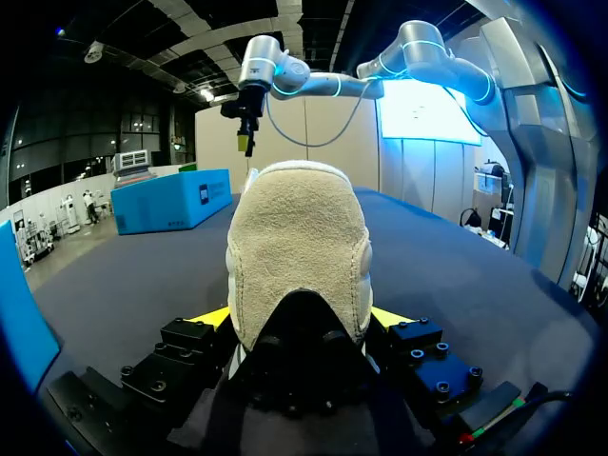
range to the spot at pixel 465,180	201 centimetres
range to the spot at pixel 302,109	207 centimetres
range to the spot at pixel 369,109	189 centimetres
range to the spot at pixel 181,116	468 centimetres
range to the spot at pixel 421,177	215 centimetres
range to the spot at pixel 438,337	7 centimetres
